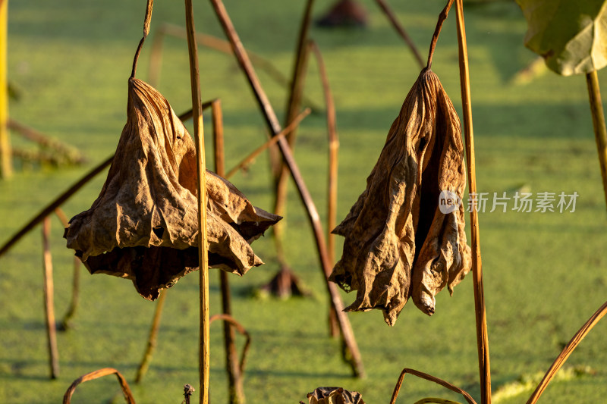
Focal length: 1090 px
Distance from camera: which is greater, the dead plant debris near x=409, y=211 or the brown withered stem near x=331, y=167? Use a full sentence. Between the brown withered stem near x=331, y=167 and the dead plant debris near x=409, y=211, the one that lies farther from the camera is the brown withered stem.
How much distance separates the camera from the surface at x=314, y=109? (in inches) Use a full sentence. The estimated depth of the surface at x=314, y=109 from the camera is 89.8 in.
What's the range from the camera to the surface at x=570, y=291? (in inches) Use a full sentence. The surface at x=570, y=291 has a depth from the camera of 67.7 in.
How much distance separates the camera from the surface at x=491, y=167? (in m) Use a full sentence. Measured from the camera, the surface at x=491, y=167 is 2.061 m away.
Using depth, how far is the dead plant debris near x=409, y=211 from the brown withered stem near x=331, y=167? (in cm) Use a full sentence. The Euclidean distance from the dead plant debris near x=409, y=211 to the brown withered stem near x=331, y=167 measures 47.6 cm.
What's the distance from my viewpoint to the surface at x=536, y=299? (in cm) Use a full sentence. In camera coordinates, the surface at x=536, y=299 has a depth of 170.6 cm.
